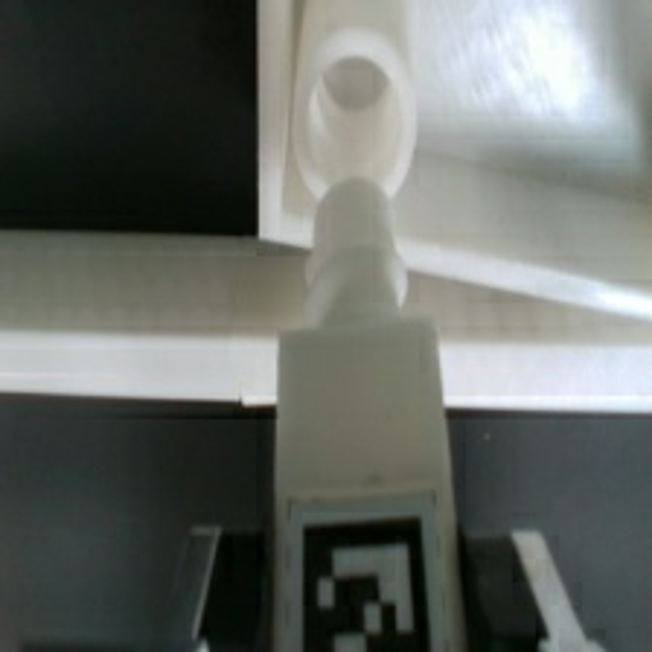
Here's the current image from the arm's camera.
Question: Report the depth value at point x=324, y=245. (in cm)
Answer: Looks like 9.4 centimetres.

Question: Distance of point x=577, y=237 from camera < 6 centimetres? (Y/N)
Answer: N

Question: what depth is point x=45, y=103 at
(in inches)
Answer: About 6.2 inches from the camera.

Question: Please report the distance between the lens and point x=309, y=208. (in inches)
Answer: About 5.3 inches.

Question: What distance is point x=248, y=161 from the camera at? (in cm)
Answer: About 16.4 centimetres.

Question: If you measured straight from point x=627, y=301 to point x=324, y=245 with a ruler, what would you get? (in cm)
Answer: Roughly 10.3 centimetres.

